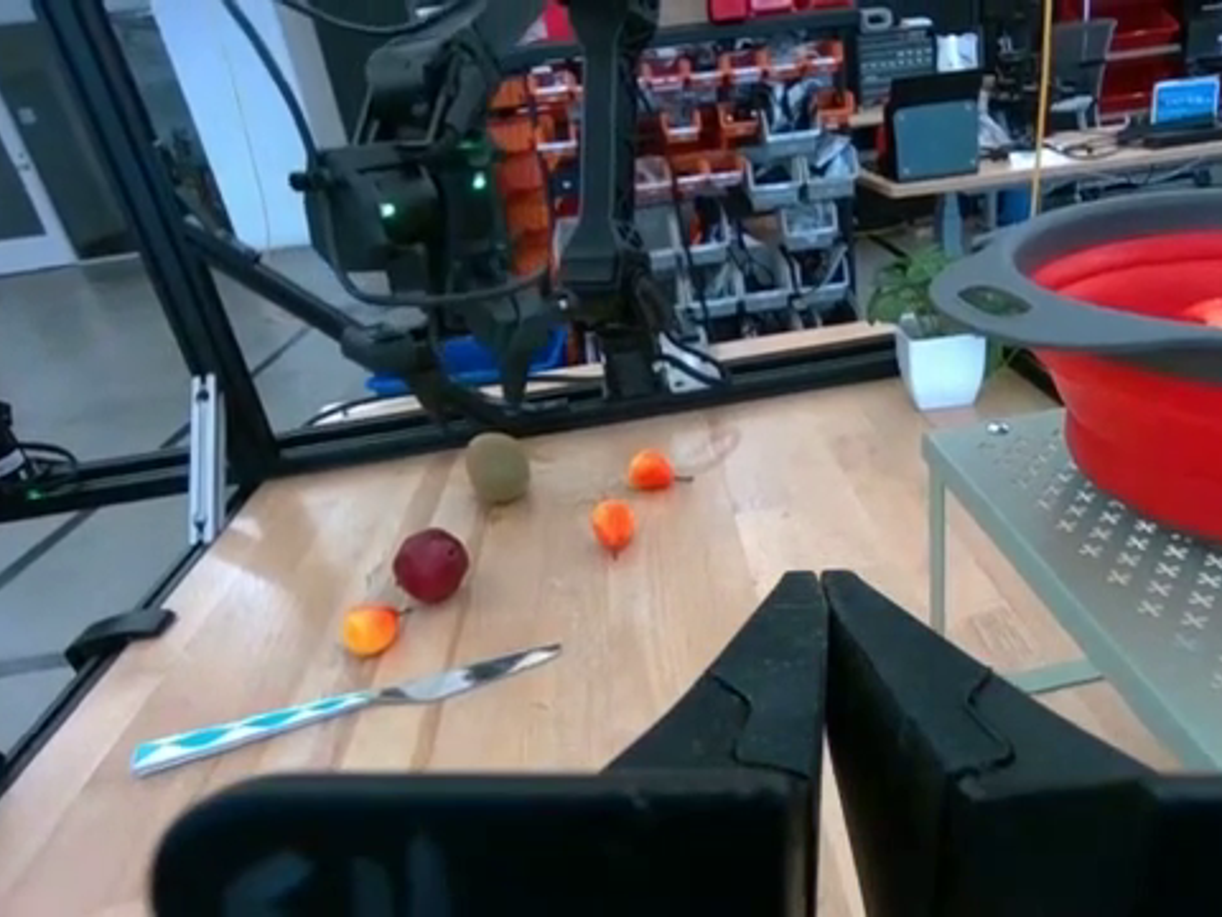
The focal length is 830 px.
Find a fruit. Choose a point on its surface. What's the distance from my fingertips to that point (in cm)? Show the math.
Where the fingertips would meet: at (813, 604), depth: about 10.9 cm
Fruit: at (434, 561), depth: about 54.5 cm
Ahead = object depth - fingertip depth = 54.5 - 10.9 = 43.6 cm
Right of the fingertips: about -20.9 cm
Down from the fingertips: about 4.6 cm
Total distance = sqrt(ahead^2 + right^2 + down^2) = sqrt(43.6^2 + (-20.9)^2 + 4.6^2) = 48.6 cm
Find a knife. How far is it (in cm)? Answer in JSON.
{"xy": [212, 739], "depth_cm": 45.0}
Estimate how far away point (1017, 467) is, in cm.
31.9
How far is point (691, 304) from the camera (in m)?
2.52
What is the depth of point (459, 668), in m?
0.49
